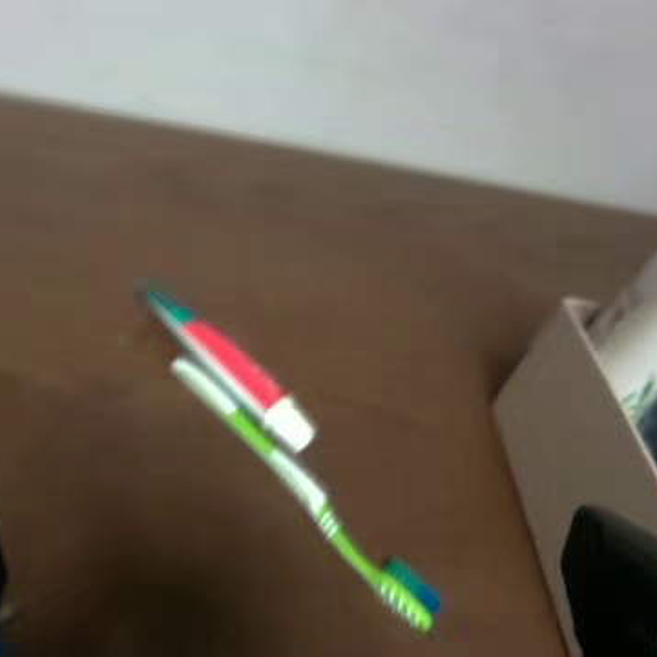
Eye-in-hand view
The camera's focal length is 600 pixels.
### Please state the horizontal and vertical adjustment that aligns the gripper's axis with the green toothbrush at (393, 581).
2.2 inches right and 5.9 inches down

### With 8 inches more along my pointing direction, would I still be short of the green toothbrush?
Nope

